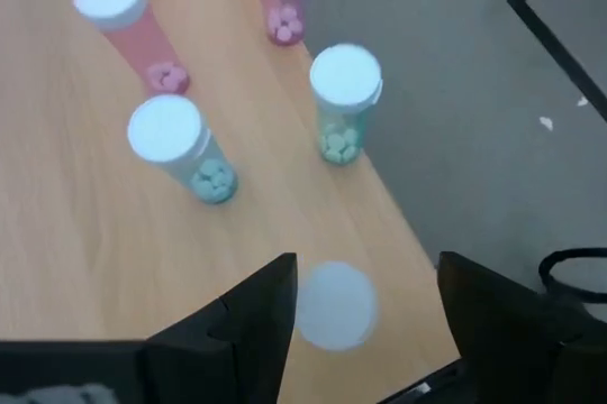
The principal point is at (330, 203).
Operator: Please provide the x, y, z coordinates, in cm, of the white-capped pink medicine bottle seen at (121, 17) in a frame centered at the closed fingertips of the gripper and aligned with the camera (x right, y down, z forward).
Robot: (-9.3, -9.2, 3.3)
